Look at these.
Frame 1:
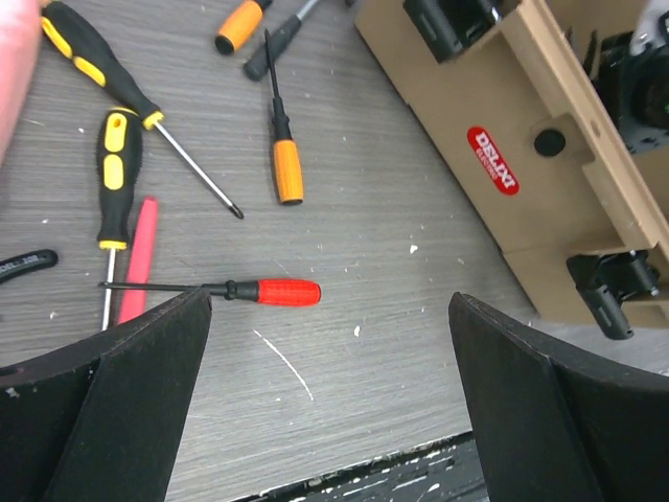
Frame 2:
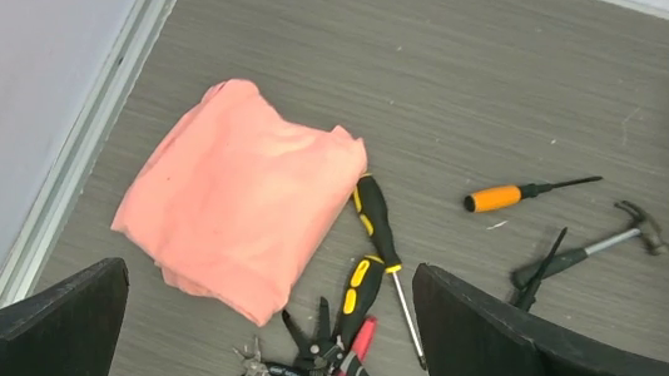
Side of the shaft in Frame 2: right.
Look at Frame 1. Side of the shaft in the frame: left.
